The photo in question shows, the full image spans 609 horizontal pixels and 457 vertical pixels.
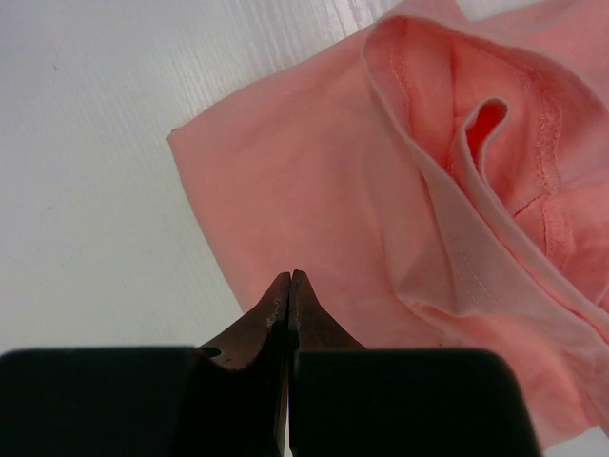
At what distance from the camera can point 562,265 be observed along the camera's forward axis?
16.3 centimetres

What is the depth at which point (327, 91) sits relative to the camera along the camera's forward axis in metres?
0.171

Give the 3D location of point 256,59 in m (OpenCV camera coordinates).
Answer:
(-0.025, -0.084, 0.184)

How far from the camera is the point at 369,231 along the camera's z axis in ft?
0.610

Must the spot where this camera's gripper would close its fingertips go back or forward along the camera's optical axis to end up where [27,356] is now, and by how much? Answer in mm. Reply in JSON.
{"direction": "back", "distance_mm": 115}

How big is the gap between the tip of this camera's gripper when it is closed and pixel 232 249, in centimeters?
7.1

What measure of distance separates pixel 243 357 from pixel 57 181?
214mm

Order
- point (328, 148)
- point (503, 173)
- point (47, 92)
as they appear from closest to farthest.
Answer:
point (503, 173)
point (328, 148)
point (47, 92)

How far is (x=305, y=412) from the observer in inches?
1.22

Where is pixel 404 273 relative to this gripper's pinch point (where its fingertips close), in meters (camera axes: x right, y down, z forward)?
(0.052, 0.001, 0.030)

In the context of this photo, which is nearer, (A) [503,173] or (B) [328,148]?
(A) [503,173]

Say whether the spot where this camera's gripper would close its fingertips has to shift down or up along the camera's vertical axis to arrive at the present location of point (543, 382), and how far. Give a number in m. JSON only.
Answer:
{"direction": "down", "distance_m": 0.058}

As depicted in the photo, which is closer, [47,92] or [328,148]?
[328,148]

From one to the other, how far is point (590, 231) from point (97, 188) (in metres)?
0.254

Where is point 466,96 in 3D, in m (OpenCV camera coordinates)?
(0.065, -0.055, 0.152)

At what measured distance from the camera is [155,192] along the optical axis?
216 mm

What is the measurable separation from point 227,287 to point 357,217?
0.092 metres

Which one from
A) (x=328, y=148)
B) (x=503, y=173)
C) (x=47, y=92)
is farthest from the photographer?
(x=47, y=92)

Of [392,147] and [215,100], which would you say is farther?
[215,100]

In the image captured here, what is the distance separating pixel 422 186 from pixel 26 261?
25.4cm

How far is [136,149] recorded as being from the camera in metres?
0.210

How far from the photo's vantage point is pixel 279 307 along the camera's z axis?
10.6cm

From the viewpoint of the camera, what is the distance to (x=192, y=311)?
23.6 cm

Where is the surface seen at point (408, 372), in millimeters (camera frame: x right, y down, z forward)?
(9, 12, 33)

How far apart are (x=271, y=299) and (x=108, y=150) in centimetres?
15.8

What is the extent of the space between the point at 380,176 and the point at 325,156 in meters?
0.028

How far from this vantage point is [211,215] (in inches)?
8.12
